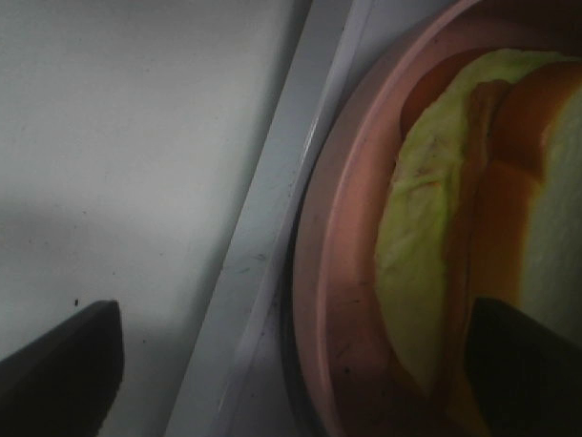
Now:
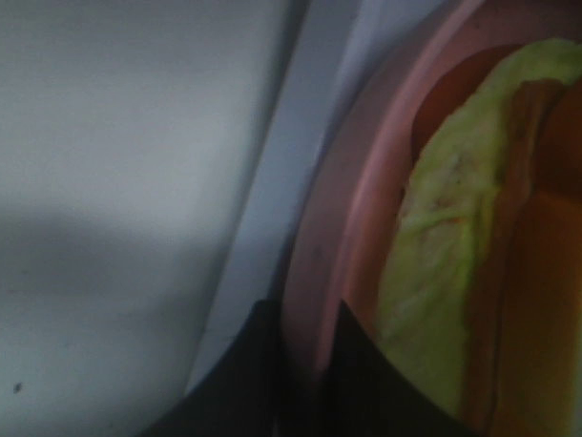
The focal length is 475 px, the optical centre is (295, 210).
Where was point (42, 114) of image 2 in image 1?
[107, 95]
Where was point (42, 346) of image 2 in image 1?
[95, 274]
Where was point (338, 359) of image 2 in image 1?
on the gripper
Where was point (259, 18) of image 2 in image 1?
[276, 29]
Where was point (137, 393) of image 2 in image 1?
[162, 320]
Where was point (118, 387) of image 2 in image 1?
[148, 313]
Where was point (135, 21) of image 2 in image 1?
[181, 27]
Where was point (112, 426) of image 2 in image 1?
[141, 343]
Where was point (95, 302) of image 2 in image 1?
[136, 245]
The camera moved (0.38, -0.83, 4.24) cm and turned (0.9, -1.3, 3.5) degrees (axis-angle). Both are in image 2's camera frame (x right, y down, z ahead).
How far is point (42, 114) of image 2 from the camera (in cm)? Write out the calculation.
Match in image 1: (107, 95)
Lens distortion: small
Corrected for the turn = (107, 95) rotated by (-0.9, 1.3, -3.5) degrees = (114, 115)
Disparity in x = 114 - 42 = 72 px
Pixels from centre = 114 - 295 = -181 px
Depth = (focal length * move right - pixels from centre * move ahead) / disparity = (475 * 0.38 - (-181) * 4.24) / 72 = (180.5 - (-767.44)) / 72 = 947.94 / 72 = 13.2 cm
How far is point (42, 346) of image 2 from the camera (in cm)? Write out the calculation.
Match in image 1: (95, 274)
Lens distortion: small
Corrected for the turn = (95, 274) rotated by (-0.9, 1.3, -3.5) degrees = (112, 293)
Disparity in x = 112 - 42 = 70 px
Pixels from centre = 112 - 295 = -183 px
Depth = (focal length * move right - pixels from centre * move ahead) / disparity = (475 * 0.38 - (-183) * 4.24) / 70 = (180.5 - (-775.92)) / 70 = 956.42 / 70 = 13.7 cm
